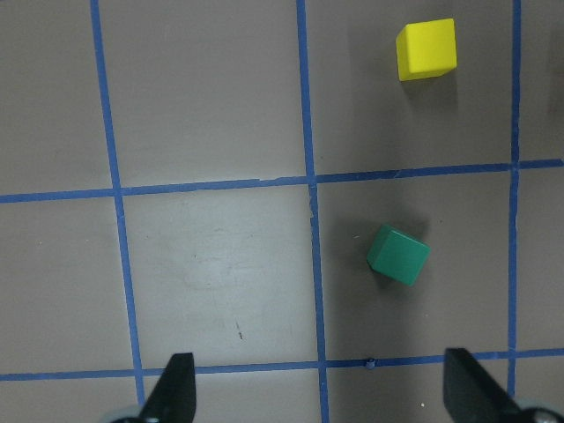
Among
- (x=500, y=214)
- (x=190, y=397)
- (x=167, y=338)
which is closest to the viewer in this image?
(x=190, y=397)

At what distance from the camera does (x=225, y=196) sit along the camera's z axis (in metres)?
0.509

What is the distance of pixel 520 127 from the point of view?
480 mm

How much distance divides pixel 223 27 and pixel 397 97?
0.214 m

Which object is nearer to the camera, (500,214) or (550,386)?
(500,214)

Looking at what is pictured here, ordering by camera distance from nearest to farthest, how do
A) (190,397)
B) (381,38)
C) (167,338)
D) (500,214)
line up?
(190,397) → (381,38) → (500,214) → (167,338)

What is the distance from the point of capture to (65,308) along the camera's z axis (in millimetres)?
550

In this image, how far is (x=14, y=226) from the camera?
527 mm

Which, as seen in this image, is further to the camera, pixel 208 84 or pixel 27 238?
pixel 27 238

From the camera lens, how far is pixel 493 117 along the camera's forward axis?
1.572 ft

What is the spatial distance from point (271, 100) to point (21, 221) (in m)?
0.354

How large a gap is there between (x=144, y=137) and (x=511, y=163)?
440 mm

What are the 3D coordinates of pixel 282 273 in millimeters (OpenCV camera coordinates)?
(-9, 81, 528)

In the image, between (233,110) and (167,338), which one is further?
(167,338)

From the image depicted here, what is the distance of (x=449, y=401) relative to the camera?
0.131 m

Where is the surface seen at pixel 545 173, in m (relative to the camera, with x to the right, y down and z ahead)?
(0.306, -0.044, 0.492)

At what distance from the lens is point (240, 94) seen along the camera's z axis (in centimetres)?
48.2

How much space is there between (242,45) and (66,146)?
0.810 feet

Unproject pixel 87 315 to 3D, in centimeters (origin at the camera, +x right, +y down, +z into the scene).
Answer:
(-27.0, 14.0, 55.1)

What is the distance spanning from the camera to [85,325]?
1.818ft

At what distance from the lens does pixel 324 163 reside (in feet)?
1.630

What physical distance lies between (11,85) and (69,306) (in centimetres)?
28.5

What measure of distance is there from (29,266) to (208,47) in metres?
0.365
